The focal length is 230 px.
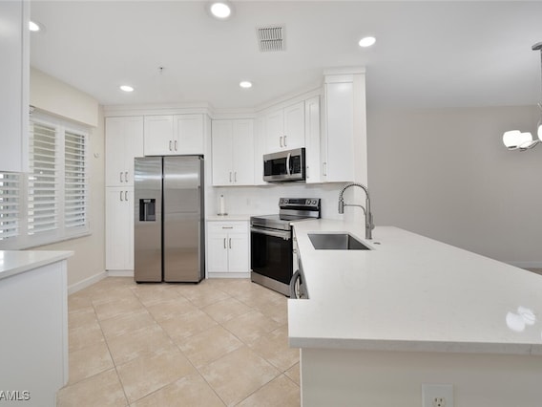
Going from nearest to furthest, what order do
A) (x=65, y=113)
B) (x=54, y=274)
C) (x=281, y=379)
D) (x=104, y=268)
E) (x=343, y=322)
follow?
(x=343, y=322)
(x=54, y=274)
(x=281, y=379)
(x=65, y=113)
(x=104, y=268)

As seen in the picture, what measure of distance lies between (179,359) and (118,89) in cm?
314

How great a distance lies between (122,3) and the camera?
1.59 m

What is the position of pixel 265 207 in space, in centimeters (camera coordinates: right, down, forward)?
(-10, 7, 384)

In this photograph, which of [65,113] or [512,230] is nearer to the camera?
[65,113]

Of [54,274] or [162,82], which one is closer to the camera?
[54,274]

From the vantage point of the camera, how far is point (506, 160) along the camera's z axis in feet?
12.3

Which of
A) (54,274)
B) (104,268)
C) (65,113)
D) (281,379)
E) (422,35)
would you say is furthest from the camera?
(104,268)

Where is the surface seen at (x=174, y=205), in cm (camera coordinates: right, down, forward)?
(-137, 4, 319)

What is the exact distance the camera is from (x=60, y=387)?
4.27 feet

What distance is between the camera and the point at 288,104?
3.11 m

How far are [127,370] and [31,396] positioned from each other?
1.76 ft

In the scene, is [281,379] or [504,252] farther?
[504,252]

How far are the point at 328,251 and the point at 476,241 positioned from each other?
395cm

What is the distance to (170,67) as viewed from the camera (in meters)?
2.39

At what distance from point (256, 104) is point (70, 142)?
8.34 feet

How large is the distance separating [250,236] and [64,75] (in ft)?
9.53

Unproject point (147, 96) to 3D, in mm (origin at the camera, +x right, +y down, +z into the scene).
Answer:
(-1702, -1459, 3111)

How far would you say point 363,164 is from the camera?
8.48ft

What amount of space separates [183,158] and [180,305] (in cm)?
192

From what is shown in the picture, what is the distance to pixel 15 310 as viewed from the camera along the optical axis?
1.08 metres

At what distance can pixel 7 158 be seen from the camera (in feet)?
3.42

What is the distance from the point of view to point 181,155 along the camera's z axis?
11.1 feet
